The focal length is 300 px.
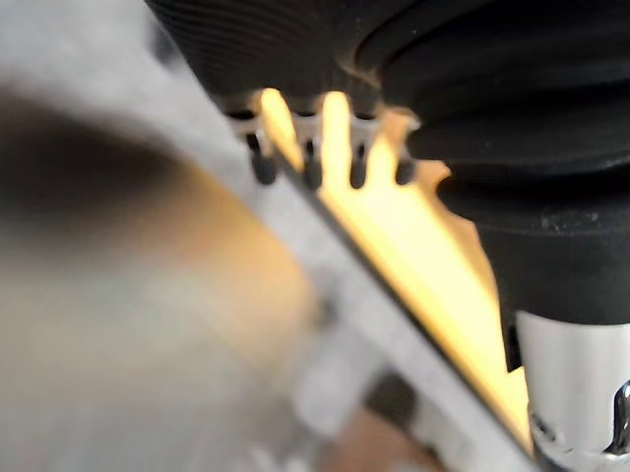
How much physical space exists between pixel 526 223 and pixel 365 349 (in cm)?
65.8

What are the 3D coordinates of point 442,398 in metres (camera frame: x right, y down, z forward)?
(0.308, 0.404, 0.775)

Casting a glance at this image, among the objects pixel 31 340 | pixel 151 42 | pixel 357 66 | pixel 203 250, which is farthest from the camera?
pixel 151 42

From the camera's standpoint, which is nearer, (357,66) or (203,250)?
(357,66)

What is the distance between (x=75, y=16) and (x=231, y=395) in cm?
64.4

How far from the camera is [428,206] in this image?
1.758 feet

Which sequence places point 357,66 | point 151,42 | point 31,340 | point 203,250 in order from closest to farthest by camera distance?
point 357,66, point 31,340, point 203,250, point 151,42

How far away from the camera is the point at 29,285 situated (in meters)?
0.095

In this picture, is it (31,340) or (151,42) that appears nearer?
(31,340)

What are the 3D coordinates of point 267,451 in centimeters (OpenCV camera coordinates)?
(-10.7, 38.7, 55.1)

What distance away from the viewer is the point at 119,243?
85 millimetres

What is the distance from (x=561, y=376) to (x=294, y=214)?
51.7 centimetres

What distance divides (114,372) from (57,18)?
0.624m

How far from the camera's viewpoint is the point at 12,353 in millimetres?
90

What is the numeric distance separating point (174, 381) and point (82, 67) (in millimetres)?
576

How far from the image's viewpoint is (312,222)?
0.631 m

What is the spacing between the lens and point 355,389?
0.651 meters

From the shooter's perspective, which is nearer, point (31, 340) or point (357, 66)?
point (357, 66)

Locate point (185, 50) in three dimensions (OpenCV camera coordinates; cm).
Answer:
(-3.7, -5.2, 7.8)

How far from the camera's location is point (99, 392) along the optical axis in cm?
8.3

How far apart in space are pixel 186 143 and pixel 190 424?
0.518 metres

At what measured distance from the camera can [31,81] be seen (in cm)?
42.6

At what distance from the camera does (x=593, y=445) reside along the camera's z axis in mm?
160
